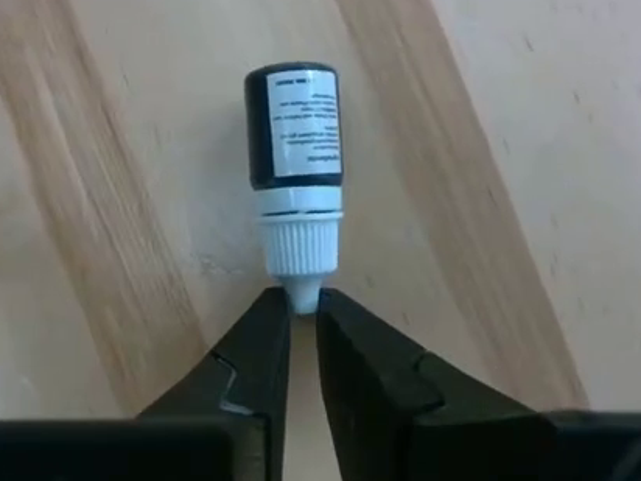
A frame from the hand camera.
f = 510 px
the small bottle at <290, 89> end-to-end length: 4.8 centimeters
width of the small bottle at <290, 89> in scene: 1.6 centimeters
